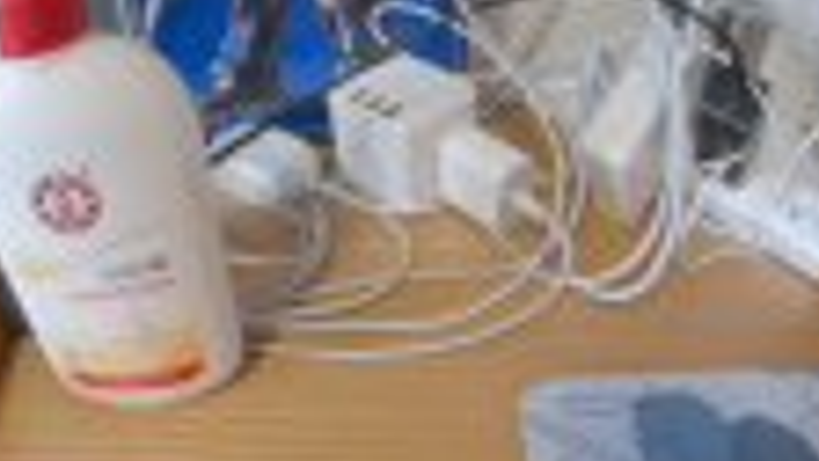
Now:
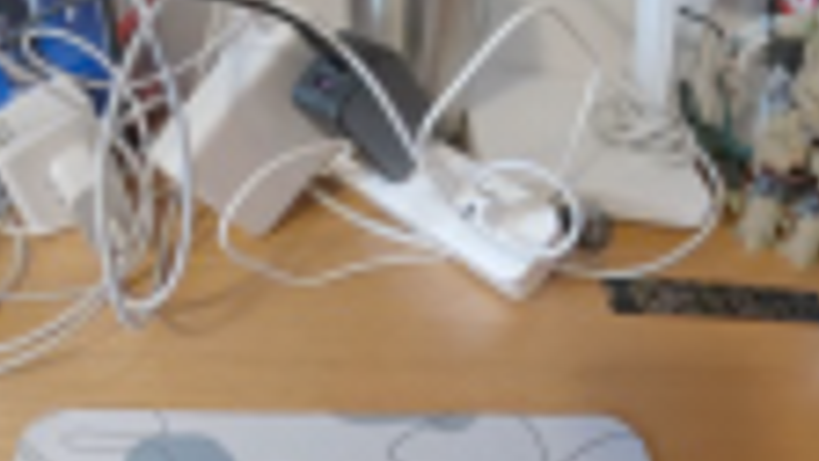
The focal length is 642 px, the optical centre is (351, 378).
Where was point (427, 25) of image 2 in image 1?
hidden
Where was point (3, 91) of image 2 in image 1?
[334, 65]
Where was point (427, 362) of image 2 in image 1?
[793, 329]
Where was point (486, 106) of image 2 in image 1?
hidden
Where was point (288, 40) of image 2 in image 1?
[691, 60]
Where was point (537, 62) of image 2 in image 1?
hidden
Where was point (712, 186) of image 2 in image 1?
out of view
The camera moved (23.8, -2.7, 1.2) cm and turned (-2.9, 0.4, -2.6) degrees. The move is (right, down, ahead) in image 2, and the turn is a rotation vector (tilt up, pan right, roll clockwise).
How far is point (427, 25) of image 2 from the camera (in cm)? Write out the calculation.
In image 1: hidden, so can't triangulate
Depth ≈ 32.8 cm
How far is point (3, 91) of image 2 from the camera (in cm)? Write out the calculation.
In image 1: (334, 65)
Lens distortion: too large to triangulate
Depth ≈ 36.8 cm
